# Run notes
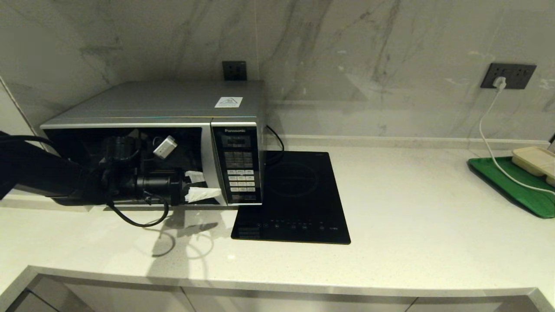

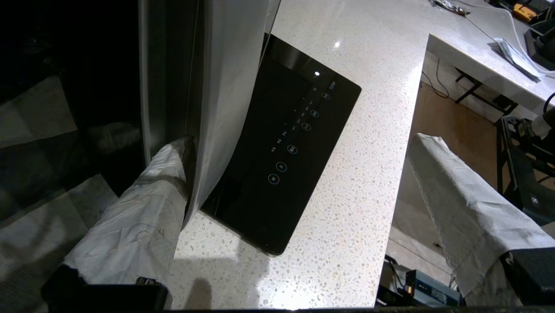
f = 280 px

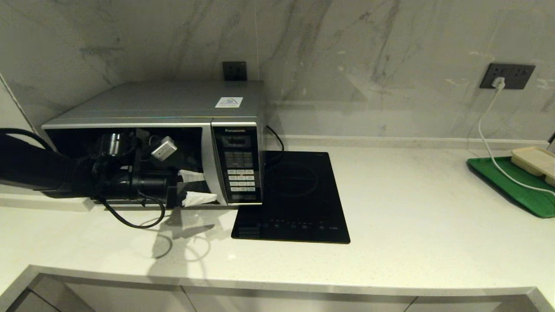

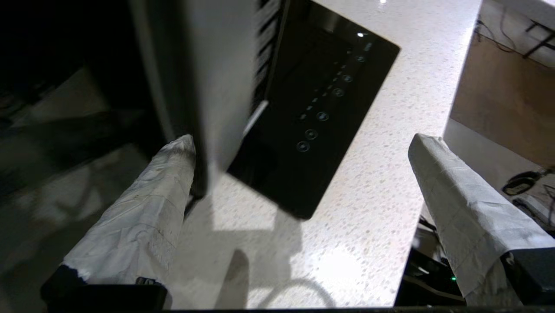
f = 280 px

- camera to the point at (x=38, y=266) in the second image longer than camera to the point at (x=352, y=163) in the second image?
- Nope.
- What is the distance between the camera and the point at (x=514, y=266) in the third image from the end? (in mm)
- 65 mm.
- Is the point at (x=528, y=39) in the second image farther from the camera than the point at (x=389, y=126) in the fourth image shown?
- Yep.
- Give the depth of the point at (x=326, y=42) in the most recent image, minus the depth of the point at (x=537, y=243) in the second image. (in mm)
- 309 mm.
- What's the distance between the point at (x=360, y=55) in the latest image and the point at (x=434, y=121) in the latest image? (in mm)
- 128 mm.
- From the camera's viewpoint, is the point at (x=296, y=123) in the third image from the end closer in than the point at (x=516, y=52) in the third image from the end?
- Yep.
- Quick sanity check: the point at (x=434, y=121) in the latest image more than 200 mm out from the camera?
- Yep.
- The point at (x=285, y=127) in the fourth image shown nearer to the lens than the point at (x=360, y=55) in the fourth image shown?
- Yep.
